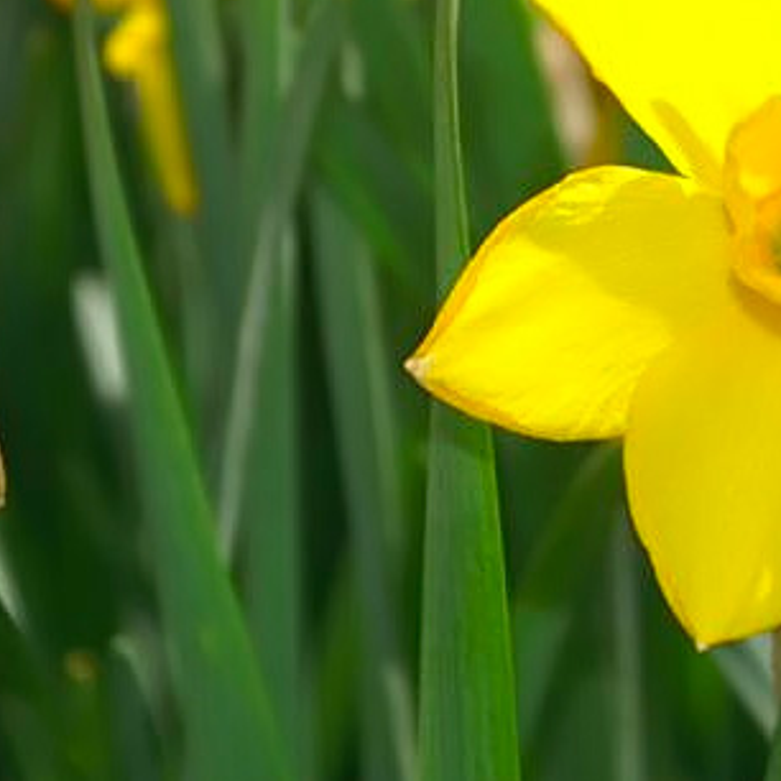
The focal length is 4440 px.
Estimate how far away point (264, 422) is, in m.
0.432
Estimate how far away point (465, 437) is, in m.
0.372
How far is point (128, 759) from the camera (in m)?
0.458
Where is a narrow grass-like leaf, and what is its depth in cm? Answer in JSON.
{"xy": [205, 639], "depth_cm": 40.5}
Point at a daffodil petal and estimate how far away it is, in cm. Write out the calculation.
Position in the image: (751, 470)
Edges: (728, 639), (772, 312)
Span in the image = √((772 - 728)² + (639 - 312)²) = 330 px
Real span ≈ 2.7 cm
Depth = focal length · real span / span in the image = 4440 · 2.7 / 330 = 36.3 cm
